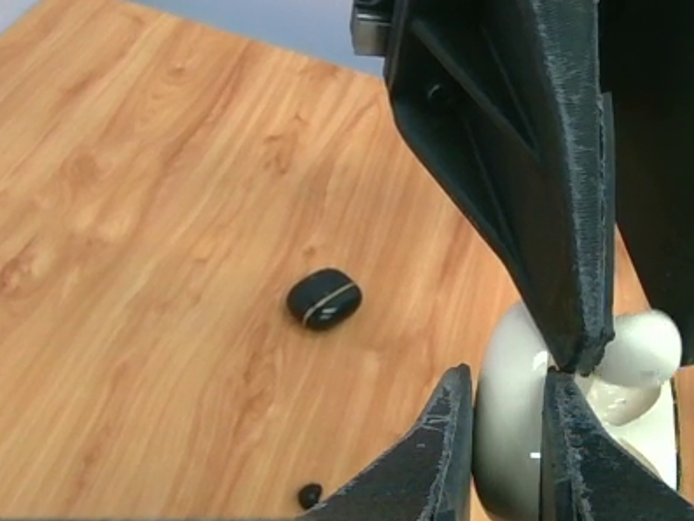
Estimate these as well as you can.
Straight-line distance, the spot at (x=48, y=430) to the spot at (x=39, y=20)?
A. 44.8 centimetres B. 21.3 centimetres C. 30.9 centimetres
Answer: A.
Which lies at a shorter distance from the camera: the spot at (x=499, y=368) or the spot at (x=39, y=20)?
A. the spot at (x=39, y=20) B. the spot at (x=499, y=368)
Answer: B.
Tell me if the spot at (x=437, y=263) is beyond 40 centimetres from the camera.
A. No B. Yes
Answer: B.
In this image, which is closer: the spot at (x=659, y=46) or the spot at (x=555, y=476)?
A. the spot at (x=659, y=46) B. the spot at (x=555, y=476)
Answer: B.
